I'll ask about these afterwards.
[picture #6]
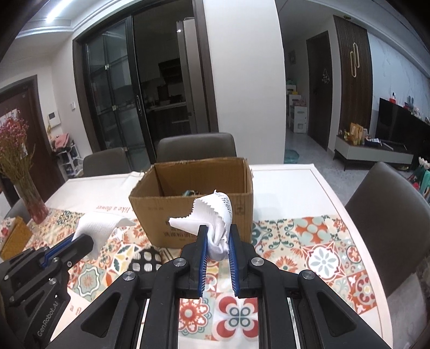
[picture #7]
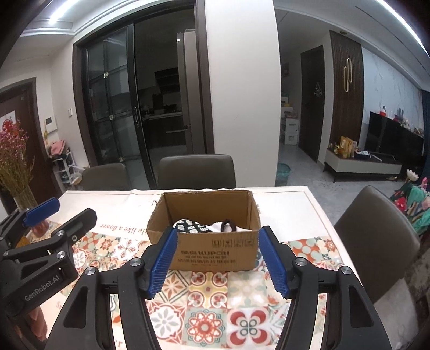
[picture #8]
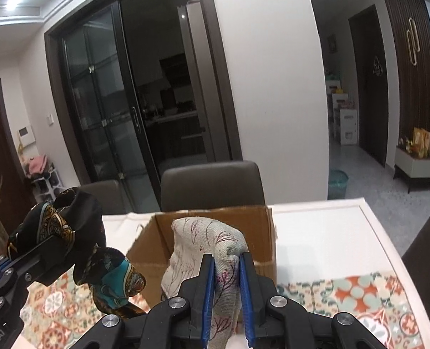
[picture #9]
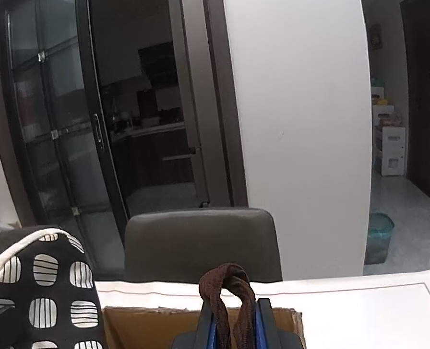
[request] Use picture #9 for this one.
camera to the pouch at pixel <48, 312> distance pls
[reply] roughly 4.8 in
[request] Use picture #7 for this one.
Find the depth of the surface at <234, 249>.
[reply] roughly 12.6 in
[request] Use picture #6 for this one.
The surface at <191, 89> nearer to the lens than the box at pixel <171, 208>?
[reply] nope
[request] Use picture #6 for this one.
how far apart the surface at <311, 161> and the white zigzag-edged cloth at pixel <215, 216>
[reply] roughly 96.7 in
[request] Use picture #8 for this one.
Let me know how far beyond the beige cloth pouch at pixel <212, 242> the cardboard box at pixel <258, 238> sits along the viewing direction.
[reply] roughly 11.1 in
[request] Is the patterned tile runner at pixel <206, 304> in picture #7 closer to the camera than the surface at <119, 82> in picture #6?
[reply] yep
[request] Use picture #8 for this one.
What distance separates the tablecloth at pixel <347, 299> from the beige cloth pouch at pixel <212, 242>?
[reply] roughly 13.9 in
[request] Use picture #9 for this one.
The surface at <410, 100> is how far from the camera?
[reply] roughly 107.5 in
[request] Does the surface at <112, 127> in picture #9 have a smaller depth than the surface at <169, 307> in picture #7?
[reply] nope
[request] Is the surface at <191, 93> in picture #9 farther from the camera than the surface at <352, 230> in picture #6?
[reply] yep
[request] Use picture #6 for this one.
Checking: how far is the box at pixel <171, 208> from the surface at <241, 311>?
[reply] roughly 8.9 in
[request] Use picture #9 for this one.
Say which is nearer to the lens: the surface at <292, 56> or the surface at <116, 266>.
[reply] the surface at <292, 56>
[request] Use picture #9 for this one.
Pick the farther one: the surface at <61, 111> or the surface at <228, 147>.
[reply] the surface at <61, 111>
